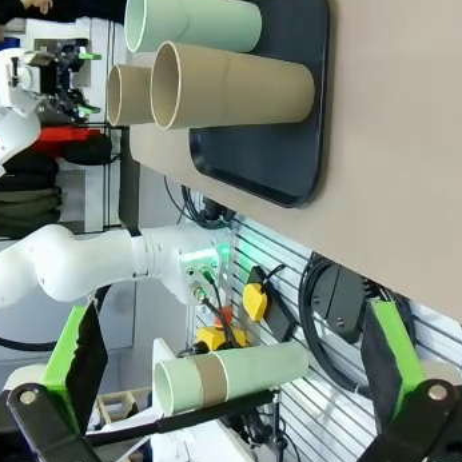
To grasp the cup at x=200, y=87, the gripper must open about 7.1 centimetres.
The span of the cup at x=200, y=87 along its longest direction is 17.1 centimetres.
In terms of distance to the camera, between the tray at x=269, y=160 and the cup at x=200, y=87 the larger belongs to the tray.
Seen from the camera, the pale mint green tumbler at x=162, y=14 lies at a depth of 51.7 centimetres.
